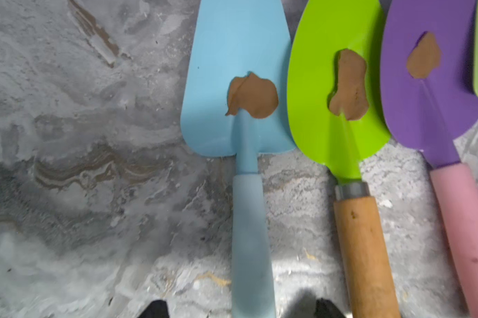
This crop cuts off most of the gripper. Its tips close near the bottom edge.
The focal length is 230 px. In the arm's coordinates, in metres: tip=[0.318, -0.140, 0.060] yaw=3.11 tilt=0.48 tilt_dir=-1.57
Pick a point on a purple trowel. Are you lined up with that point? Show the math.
Purple trowel: at (432, 107)
Where the gripper would land: (245, 288)
Gap right in the picture ~ 0.109 m
Gap up in the picture ~ 0.092 m
Picture right, in the arm's axes = (cos(yaw), sin(yaw)) = (cos(3.11), sin(3.11)) = (-1.000, 0.032)
Picture up, in the arm's axes = (-sin(yaw), cos(yaw)) = (-0.032, -1.000)
Move = gap right * picture right + gap up * picture up = 0.109 * (-1.000, 0.032) + 0.092 * (-0.032, -1.000) = (-0.112, -0.089) m
Target = tip + move = (0.318, -0.140) + (-0.112, -0.089) = (0.206, -0.229) m
Length of the move = sqrt((-0.112)**2 + (-0.089)**2) = 0.143 m
Lined up (within 0.02 m)? 0.143 >= 0.02, so no
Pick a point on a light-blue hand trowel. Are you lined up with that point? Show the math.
Light-blue hand trowel: at (240, 38)
Where the gripper would land: (245, 288)
Gap right in the picture ~ -0.001 m
Gap up in the picture ~ 0.127 m
Picture right, in the arm's axes = (cos(yaw), sin(yaw)) = (cos(3.11), sin(3.11)) = (-1.000, 0.032)
Picture up, in the arm's axes = (-sin(yaw), cos(yaw)) = (-0.032, -1.000)
Move = gap right * picture right + gap up * picture up = -0.001 * (-1.000, 0.032) + 0.127 * (-0.032, -1.000) = (-0.003, -0.127) m
Target = tip + move = (0.318, -0.140) + (-0.003, -0.127) = (0.315, -0.267) m
Length of the move = sqrt((-0.003)**2 + (-0.127)**2) = 0.127 m
Lined up (within 0.02 m)? 0.127 >= 0.02, so no
